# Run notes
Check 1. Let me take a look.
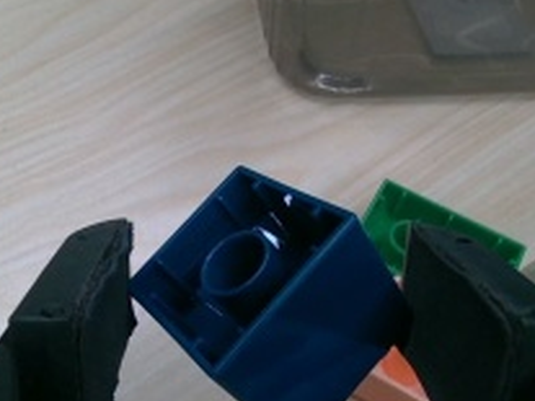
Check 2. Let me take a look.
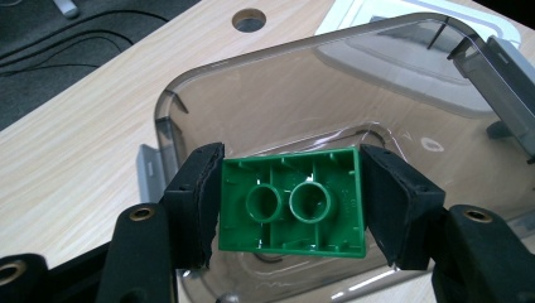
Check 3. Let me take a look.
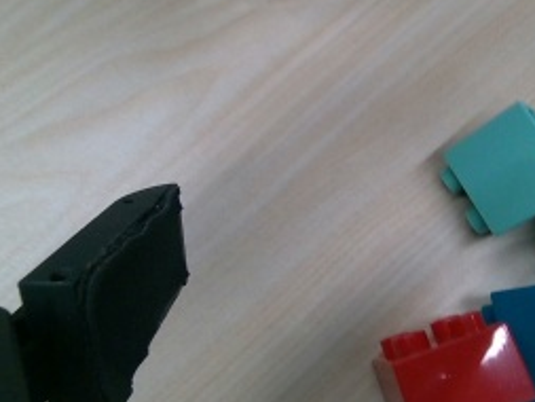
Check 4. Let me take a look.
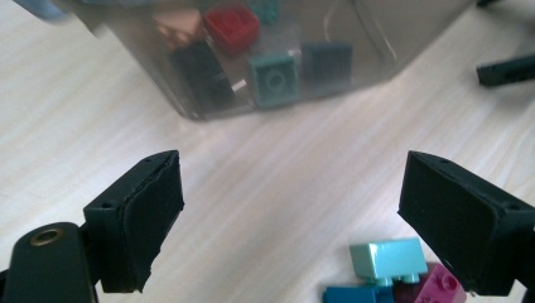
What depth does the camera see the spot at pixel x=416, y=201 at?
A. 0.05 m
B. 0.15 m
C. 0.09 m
C.
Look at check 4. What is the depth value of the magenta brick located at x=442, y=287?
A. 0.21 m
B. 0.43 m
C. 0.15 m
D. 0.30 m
C.
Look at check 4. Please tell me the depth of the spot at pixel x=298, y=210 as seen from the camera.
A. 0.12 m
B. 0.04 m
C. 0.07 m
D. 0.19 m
D.
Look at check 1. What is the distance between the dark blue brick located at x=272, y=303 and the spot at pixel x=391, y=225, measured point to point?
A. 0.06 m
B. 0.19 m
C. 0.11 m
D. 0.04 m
C.
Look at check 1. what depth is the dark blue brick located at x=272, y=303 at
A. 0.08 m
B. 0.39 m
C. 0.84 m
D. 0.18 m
A.
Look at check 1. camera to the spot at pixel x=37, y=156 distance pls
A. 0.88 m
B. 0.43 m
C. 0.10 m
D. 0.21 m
D.
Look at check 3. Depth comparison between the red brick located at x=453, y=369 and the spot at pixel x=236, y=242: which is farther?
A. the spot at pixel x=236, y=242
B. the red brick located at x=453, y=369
A.
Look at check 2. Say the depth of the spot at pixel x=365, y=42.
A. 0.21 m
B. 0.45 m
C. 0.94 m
A.
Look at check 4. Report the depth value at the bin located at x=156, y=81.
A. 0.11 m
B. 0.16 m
B.
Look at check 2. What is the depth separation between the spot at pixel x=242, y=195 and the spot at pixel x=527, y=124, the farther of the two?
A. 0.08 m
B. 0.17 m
A.
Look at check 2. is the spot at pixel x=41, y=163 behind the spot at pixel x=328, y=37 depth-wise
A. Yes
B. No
A.
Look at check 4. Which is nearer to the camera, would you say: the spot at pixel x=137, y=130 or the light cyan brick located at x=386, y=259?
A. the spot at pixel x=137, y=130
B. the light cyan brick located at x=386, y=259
B.
